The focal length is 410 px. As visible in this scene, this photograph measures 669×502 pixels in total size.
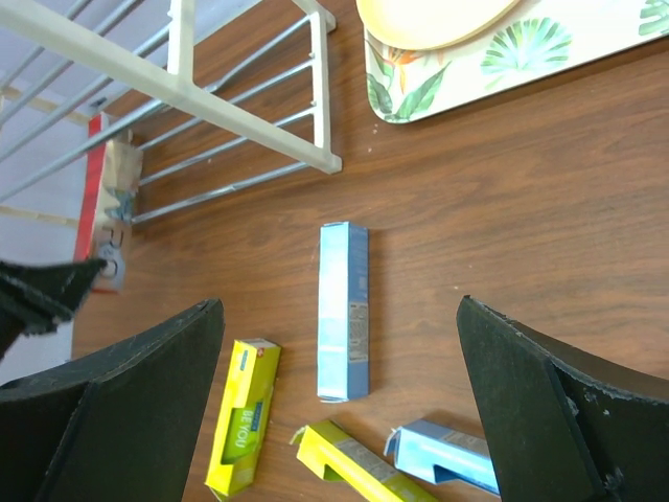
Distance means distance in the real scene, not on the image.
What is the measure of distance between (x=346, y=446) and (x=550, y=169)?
289 mm

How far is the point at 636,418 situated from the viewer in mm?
59

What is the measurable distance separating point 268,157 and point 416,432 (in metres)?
0.353

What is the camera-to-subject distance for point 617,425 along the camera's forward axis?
63mm

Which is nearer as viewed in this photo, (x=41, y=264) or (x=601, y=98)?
(x=601, y=98)

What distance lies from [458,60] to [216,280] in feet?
1.233

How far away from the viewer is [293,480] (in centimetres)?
42.2

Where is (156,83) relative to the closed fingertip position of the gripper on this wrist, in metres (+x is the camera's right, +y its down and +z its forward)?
(-0.123, -0.134, 0.122)

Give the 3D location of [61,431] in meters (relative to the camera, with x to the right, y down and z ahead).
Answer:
(-0.045, 0.028, 0.065)

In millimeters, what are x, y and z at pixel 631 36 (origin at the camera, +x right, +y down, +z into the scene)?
(208, -159, 292)

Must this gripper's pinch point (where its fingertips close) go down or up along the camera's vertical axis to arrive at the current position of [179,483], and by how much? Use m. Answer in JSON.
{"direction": "down", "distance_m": 0.044}

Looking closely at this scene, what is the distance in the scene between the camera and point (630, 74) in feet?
0.969

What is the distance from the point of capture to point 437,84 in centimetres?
38.0

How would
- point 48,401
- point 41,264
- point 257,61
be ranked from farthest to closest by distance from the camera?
point 41,264 > point 257,61 > point 48,401

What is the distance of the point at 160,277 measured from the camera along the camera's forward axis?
606 millimetres

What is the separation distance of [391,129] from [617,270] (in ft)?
0.765

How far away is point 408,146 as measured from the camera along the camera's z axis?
39.5cm

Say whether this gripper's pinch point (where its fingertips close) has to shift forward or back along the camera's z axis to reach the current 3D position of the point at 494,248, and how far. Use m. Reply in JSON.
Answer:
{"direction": "forward", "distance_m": 0.186}

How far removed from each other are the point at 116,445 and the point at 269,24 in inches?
22.64

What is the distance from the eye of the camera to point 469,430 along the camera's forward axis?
328 mm

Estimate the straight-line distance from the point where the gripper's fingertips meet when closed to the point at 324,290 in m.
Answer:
0.233

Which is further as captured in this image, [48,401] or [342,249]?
[342,249]

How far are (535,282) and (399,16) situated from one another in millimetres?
288

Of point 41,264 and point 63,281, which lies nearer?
point 63,281

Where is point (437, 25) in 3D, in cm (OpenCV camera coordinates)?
(8.8, -21.5, 37.8)

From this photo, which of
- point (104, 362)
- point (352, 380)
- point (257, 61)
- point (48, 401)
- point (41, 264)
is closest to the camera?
point (48, 401)

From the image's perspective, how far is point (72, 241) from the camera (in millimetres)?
802
